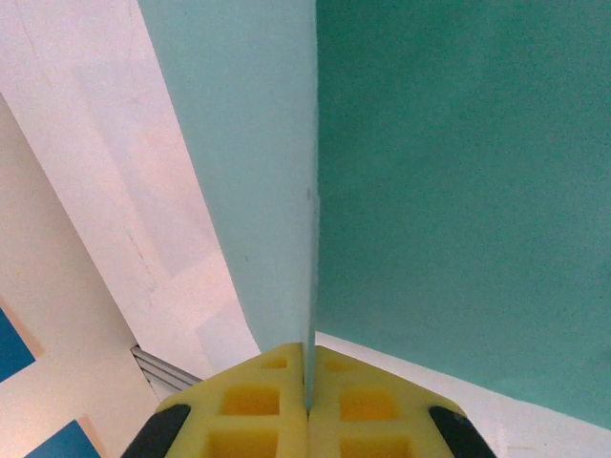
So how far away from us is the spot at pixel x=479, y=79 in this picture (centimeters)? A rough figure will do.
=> 14 cm.
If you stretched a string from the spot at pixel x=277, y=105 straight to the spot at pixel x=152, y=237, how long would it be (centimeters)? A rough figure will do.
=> 26 cm.
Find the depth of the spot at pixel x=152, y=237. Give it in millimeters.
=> 404 mm.
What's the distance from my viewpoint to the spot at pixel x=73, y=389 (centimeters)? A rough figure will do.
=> 62 cm.
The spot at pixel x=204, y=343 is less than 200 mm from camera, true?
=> No.
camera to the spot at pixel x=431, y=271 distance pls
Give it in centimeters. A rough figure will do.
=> 19 cm.
